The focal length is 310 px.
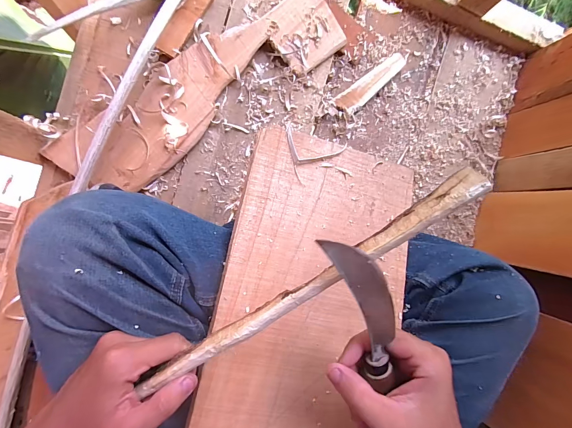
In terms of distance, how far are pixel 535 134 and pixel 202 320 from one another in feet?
1.898

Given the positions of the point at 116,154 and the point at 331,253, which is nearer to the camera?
the point at 331,253

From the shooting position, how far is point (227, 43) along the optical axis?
18.07 inches

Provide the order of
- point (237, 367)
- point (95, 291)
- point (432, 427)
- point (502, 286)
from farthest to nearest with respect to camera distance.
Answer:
point (502, 286) > point (237, 367) > point (95, 291) > point (432, 427)

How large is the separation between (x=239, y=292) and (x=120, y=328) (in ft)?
0.339

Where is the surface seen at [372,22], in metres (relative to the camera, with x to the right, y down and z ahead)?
(0.146, -0.323, 0.515)

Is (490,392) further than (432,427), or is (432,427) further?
(490,392)

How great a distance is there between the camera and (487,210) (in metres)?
0.523

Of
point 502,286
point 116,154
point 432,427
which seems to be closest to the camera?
point 432,427

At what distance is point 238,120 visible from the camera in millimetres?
485

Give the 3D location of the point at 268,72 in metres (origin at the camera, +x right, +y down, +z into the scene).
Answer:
(-0.028, -0.227, 0.490)

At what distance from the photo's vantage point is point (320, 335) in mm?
307

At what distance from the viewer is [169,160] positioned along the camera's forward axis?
461mm

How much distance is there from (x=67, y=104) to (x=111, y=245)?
32.2 centimetres

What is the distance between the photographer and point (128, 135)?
44.4 cm

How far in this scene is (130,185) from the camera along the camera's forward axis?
0.452 m

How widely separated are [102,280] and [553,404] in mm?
500

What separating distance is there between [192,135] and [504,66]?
560mm

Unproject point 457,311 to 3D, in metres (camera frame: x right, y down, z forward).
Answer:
(0.186, 0.106, 0.332)

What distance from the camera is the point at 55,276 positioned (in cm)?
23.9

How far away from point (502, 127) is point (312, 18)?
384 mm

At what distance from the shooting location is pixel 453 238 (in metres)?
0.539

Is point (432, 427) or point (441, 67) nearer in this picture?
point (432, 427)
